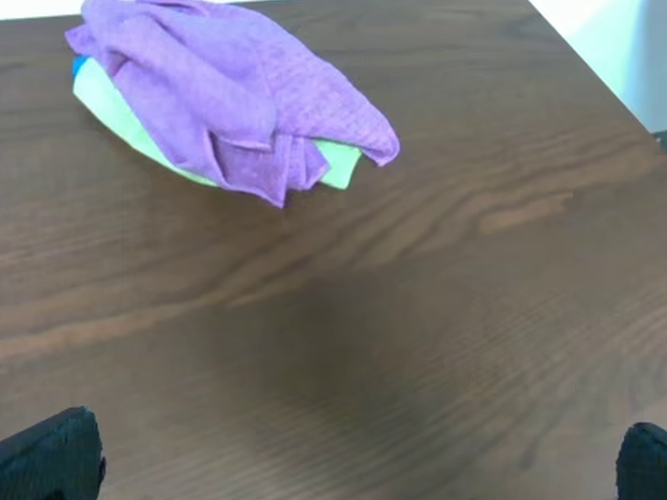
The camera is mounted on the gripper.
By how much should the gripper move forward to bring its tips level with the purple textured cloth at pixel (227, 86)? (in centimeters)
Approx. 31.4 cm.
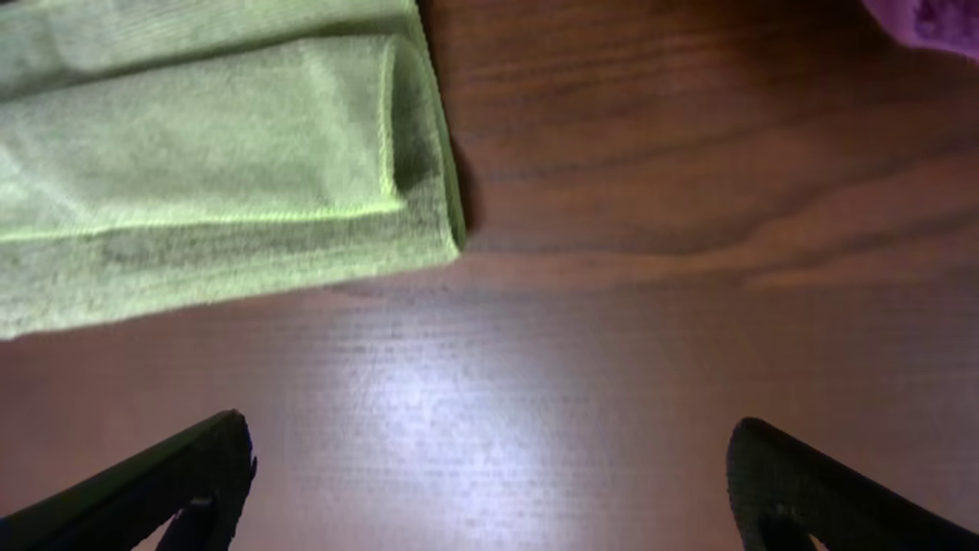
By how much should the gripper move forward to bring its tips level with the purple textured cloth at pixel (926, 25)? (in centimeters)
Approx. 6.6 cm.
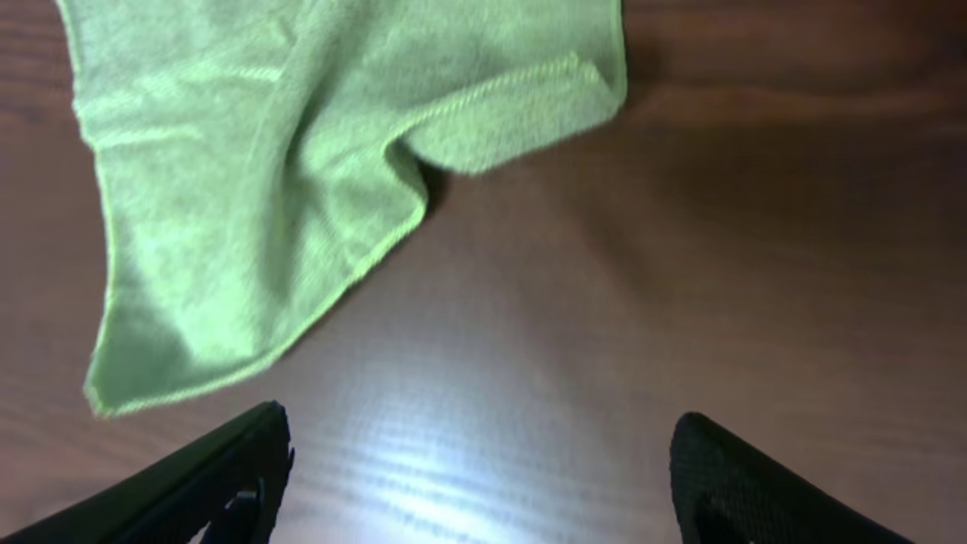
By how much should the gripper move forward to bring its tips level with the yellow-green terry cloth at pixel (260, 183)? (in centimeters)
Approx. 12.0 cm.
